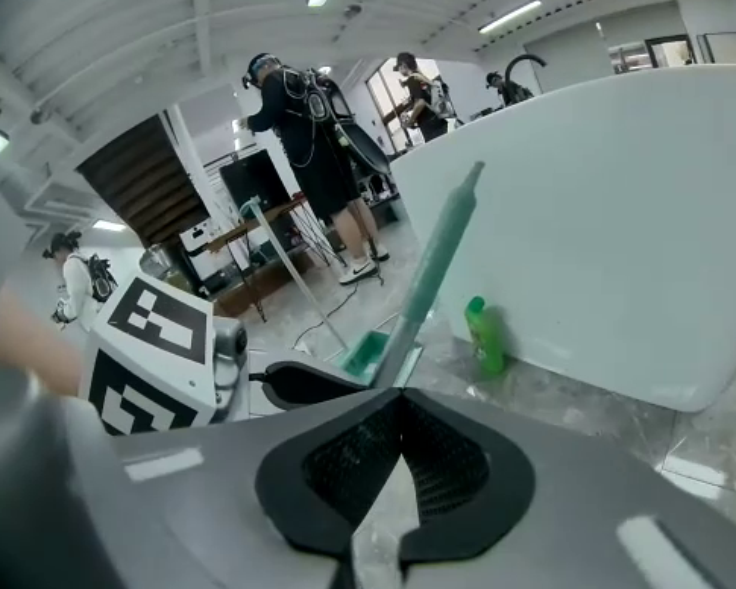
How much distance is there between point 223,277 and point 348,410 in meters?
3.313

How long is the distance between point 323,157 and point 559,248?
136.3cm

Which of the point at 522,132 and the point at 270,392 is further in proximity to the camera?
the point at 522,132

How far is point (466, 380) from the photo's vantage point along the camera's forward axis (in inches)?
21.06

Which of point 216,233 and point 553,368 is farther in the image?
point 216,233

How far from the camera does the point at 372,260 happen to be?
1.566m

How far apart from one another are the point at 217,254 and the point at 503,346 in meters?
3.429

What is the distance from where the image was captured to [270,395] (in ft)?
0.491

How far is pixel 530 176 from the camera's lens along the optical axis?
0.253 metres

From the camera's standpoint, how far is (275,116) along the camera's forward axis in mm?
1074

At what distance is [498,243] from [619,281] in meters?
0.215

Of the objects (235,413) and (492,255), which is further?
(492,255)

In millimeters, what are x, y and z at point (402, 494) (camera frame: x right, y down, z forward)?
(54, 407, 380)

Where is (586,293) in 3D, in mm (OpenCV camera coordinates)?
(347, 2, 266)

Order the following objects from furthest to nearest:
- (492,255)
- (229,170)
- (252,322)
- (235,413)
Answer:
1. (252,322)
2. (229,170)
3. (492,255)
4. (235,413)

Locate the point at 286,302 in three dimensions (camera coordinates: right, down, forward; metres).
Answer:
(-0.717, 0.075, 1.989)

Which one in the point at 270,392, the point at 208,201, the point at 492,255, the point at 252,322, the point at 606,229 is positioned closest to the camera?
the point at 270,392

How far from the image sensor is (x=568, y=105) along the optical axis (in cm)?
15.6

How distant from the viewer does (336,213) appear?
4.608ft

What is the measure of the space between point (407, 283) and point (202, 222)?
311.1 centimetres

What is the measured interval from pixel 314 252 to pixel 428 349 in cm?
224.2

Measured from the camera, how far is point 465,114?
405.9cm

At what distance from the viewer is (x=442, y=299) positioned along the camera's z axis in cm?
63.2
